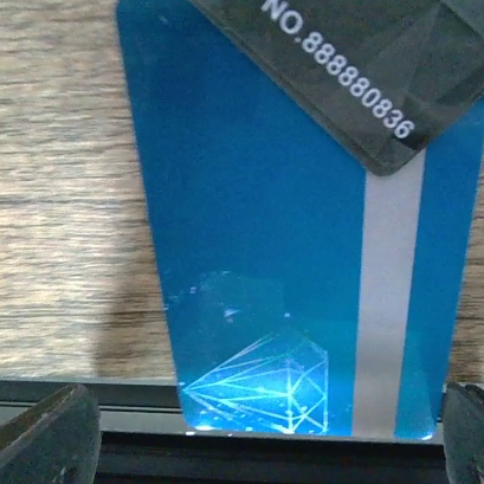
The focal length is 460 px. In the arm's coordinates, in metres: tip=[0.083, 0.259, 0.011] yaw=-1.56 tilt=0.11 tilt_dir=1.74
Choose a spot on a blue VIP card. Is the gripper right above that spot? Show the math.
Blue VIP card: pixel (311, 270)
Spot straight below the gripper: (272, 404)
Offset right in the picture ≈ 0.007 m
Offset up in the picture ≈ 0.033 m
Picture right, in the arm's axes = (cos(yaw), sin(yaw)) = (cos(-1.56), sin(-1.56)) = (0.011, -1.000)
Picture up, in the arm's axes = (-sin(yaw), cos(yaw)) = (1.000, 0.011)
Move = offset right × picture right + offset up × picture up = 0.007 × (0.011, -1.000) + 0.033 × (1.000, 0.011) = (0.033, -0.007) m
Target = tip + move = (0.083, 0.259) + (0.033, -0.007) = (0.116, 0.252) m
Distance to move = √(0.033² + (-0.007)²) = 0.034 m
Lined up (within 0.02 m)? 0.034 ≥ 0.02, so no
